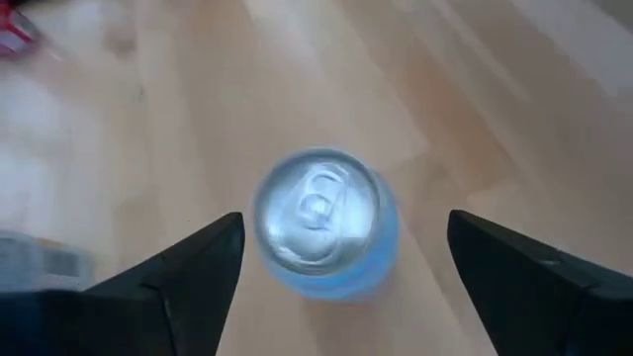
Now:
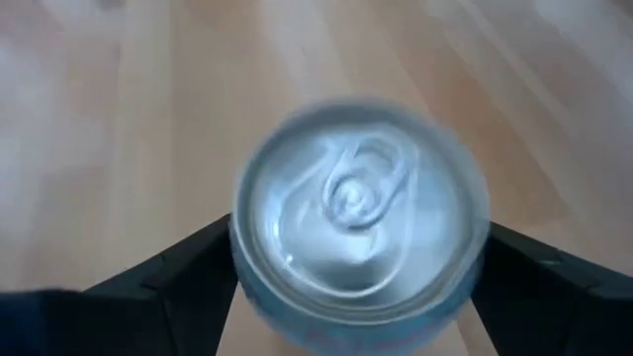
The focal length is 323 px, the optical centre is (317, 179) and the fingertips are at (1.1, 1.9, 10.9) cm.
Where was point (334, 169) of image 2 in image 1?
[301, 195]
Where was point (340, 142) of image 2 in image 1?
[304, 177]
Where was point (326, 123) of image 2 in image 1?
[298, 163]
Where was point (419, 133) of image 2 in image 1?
[351, 163]
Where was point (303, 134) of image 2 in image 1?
[285, 171]
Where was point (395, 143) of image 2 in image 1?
[335, 174]
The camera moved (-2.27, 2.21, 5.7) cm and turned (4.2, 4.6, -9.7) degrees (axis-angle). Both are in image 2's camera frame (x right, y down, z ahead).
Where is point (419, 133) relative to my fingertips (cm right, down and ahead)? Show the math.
Match in image 1: (351, 163)
Lens distortion: small
With the camera's turn undone = (351, 163) rotated by (-4.2, -4.6, 9.7) degrees = (325, 190)
Shift in x = 325 - 419 = -94 px
Pixels from centre = 325 - 317 = 8 px
Depth = (focal length * move right - pixels from centre * move ahead) / shift = (323 * (-2.27) - 8 * 5.7) / (-94) = (-733.21 - 45.6) / (-94) = -778.81 / (-94) = 8.3 cm
Right of the camera = (x - centre x) * depth / focal length = (419 - 317) * 8.3 / 323 = 2.6 cm
Down from the camera = (y - centre y) * depth / focal length = (133 - 179) * 8.3 / 323 = -1.2 cm
From the fingertips = (right, down, depth) - fingertips = (2.6, -1.2, 8.3) - (1.1, 1.9, 10.9) = (1.5, -3.1, -2.6) cm
Between the fingers? no
